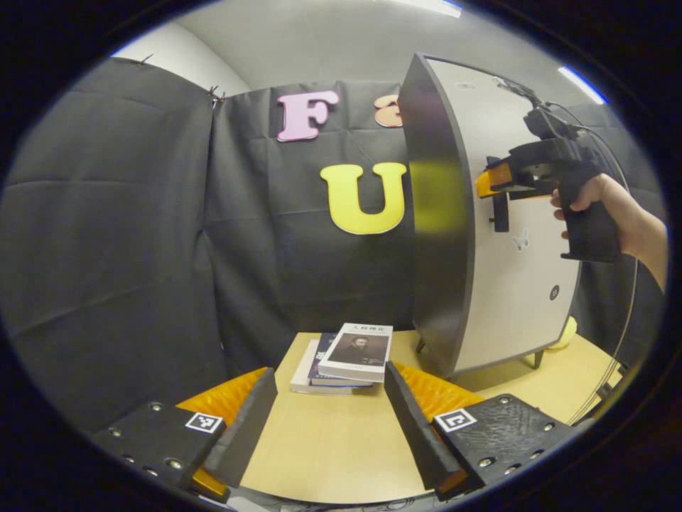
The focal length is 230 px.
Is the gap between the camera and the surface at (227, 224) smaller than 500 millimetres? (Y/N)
N.

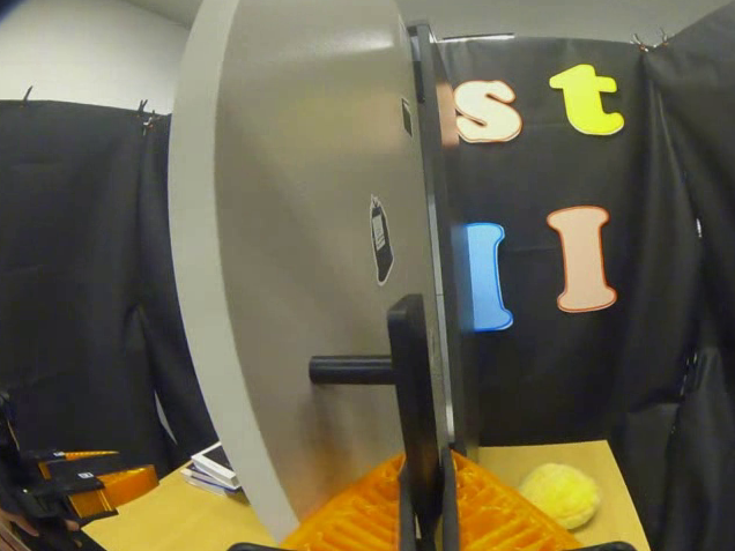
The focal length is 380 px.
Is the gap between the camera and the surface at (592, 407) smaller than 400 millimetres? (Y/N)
N.

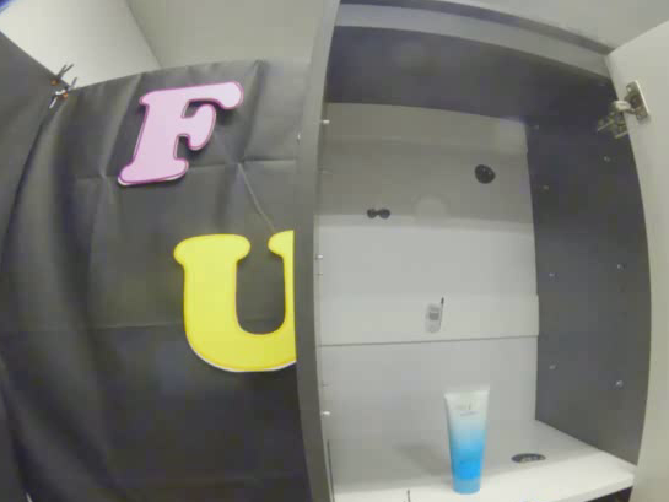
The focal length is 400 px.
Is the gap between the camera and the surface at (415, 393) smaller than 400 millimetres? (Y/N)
N.

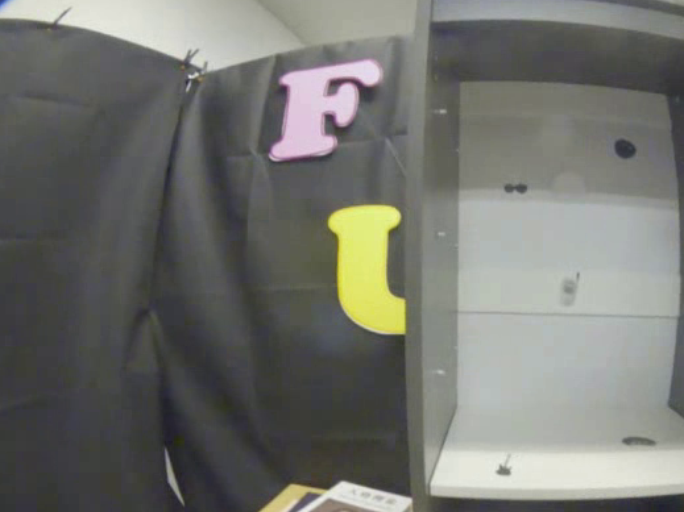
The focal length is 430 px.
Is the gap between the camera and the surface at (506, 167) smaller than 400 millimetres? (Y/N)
N.

